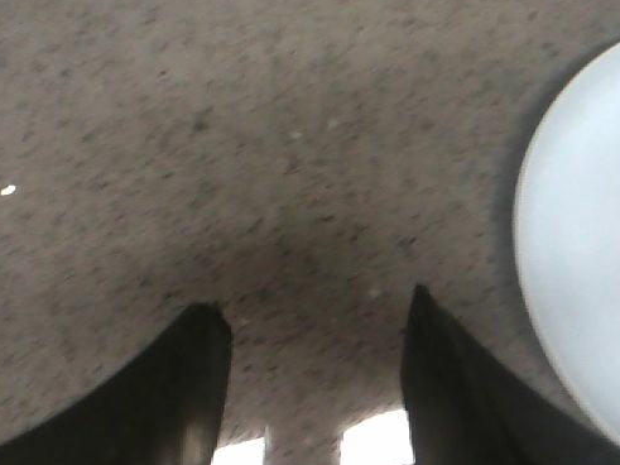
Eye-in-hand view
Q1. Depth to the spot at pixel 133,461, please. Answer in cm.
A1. ~7.7cm

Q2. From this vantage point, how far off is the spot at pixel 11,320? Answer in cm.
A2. ~23.2cm

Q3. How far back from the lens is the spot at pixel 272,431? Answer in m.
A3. ~0.228m

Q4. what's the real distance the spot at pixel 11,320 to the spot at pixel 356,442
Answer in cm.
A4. ~13.4cm

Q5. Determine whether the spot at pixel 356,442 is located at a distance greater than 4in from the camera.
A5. yes

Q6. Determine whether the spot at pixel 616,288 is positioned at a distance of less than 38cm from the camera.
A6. yes

